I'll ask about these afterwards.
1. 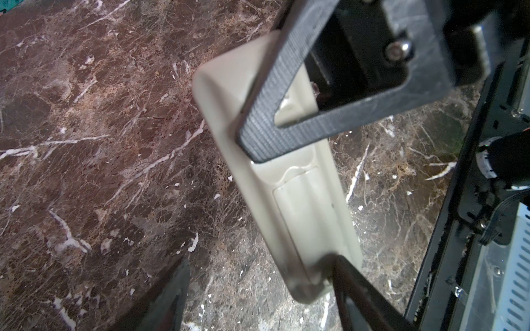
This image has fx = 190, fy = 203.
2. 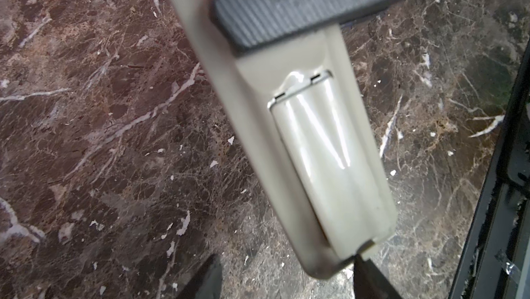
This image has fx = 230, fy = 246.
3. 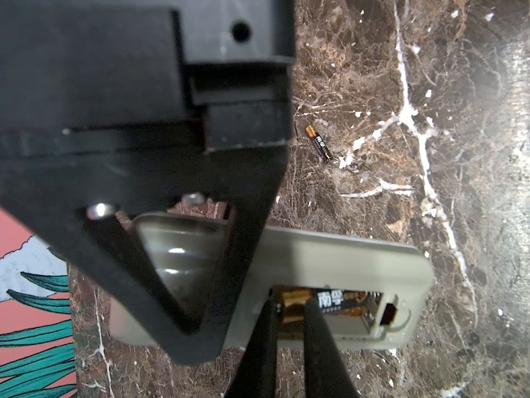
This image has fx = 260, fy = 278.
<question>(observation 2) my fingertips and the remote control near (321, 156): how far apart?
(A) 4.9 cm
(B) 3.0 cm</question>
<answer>(A) 4.9 cm</answer>
